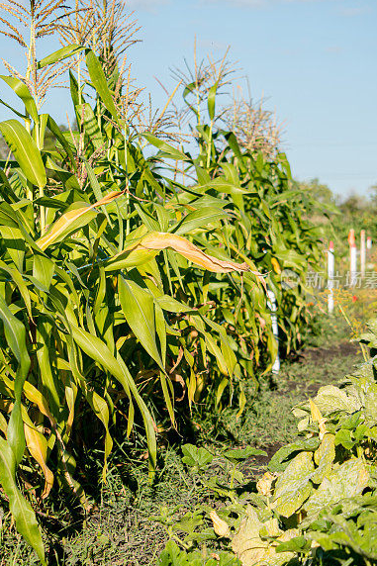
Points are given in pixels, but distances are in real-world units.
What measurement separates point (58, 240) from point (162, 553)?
1.11 m

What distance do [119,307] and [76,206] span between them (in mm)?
488

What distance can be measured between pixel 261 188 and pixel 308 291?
941 mm

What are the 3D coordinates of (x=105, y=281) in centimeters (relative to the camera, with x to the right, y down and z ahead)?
(-29, -1, 203)

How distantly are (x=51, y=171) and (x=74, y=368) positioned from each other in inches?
42.5

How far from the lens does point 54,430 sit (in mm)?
1936

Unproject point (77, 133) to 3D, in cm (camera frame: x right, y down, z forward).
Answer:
(-55, -74, 282)

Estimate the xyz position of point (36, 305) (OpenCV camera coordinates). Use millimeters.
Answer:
(-492, 72, 1847)

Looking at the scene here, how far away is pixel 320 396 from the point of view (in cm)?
250

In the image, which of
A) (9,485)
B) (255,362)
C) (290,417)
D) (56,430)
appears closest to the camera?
(9,485)

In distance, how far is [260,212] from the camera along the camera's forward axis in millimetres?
4294

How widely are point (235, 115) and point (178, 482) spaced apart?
3.50 meters

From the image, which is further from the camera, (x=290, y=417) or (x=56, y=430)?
(x=290, y=417)

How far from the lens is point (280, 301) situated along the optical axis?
4.43 m

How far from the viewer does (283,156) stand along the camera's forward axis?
5.04m

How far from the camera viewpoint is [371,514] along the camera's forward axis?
1.71m

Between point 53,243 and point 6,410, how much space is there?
2.01 ft

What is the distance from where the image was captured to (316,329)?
6.39m

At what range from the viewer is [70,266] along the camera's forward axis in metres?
1.90

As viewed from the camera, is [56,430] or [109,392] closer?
[56,430]

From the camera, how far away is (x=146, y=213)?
2.66 meters

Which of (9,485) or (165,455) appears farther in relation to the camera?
(165,455)

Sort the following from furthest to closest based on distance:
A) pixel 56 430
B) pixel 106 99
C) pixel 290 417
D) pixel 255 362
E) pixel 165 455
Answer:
pixel 255 362
pixel 290 417
pixel 165 455
pixel 106 99
pixel 56 430
